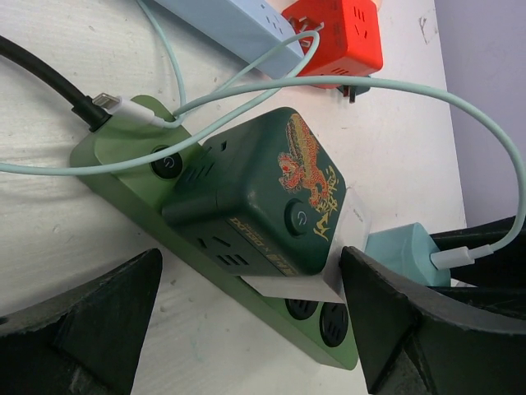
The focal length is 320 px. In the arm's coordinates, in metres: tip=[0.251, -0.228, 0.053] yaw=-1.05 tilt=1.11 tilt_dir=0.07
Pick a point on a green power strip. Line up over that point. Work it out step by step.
Green power strip: at (136, 191)
Where the gripper would land: (250, 253)
Error right in the image ≈ -0.043 m
Error up in the image ≈ 0.027 m
Image right, in the arm's axes = (cos(yaw), sin(yaw)) = (cos(-1.05), sin(-1.05)) = (0.498, -0.867)
Image up, in the arm's axes = (-sin(yaw), cos(yaw)) = (0.867, 0.498)
Move = error right * image right + error up * image up = -0.043 * (0.498, -0.867) + 0.027 * (0.867, 0.498) = (0.002, 0.051) m
New position = tip + move = (0.251, -0.228) + (0.002, 0.051) = (0.253, -0.177) m
Distance to move = sqrt(0.002^2 + 0.051^2) = 0.051 m
Lined up to begin with (within 0.02 m)? 0.051 >= 0.02, so no
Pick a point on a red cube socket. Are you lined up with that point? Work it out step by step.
Red cube socket: at (346, 24)
Where the gripper would land: (250, 253)
Error right in the image ≈ 0.092 m
Error up in the image ≈ 0.159 m
Image right, in the arm's axes = (cos(yaw), sin(yaw)) = (cos(-1.05), sin(-1.05)) = (0.498, -0.867)
Image up, in the arm's axes = (-sin(yaw), cos(yaw)) = (0.867, 0.498)
Move = error right * image right + error up * image up = 0.092 * (0.498, -0.867) + 0.159 * (0.867, 0.498) = (0.184, -0.001) m
New position = tip + move = (0.251, -0.228) + (0.184, -0.001) = (0.435, -0.229) m
Distance to move = sqrt(0.184^2 + (-0.001)^2) = 0.184 m
Lined up (within 0.02 m)? 0.184 >= 0.02, so no
